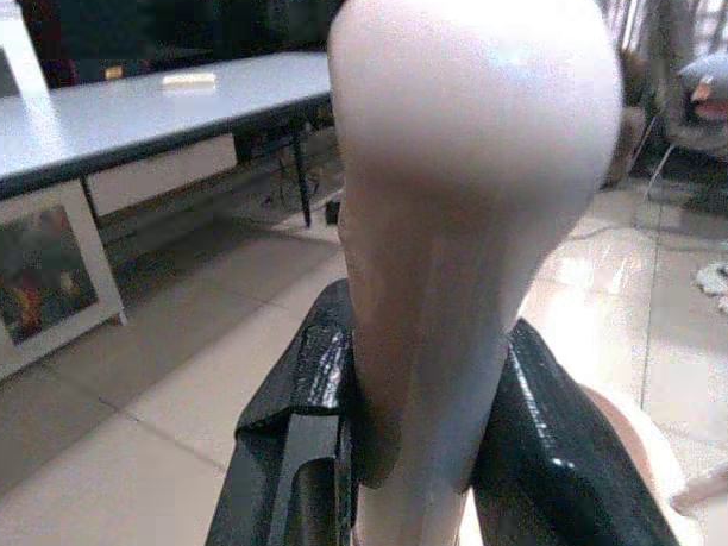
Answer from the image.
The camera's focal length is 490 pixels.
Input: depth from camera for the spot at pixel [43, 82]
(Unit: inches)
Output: 44 inches
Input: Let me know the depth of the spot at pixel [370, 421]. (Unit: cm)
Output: 7 centimetres
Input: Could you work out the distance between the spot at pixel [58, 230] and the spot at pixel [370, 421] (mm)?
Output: 1374 millimetres
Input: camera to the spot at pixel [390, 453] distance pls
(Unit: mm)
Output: 68 millimetres
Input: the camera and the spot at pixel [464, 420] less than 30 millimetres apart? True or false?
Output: false
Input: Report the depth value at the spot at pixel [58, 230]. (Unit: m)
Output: 1.20 metres
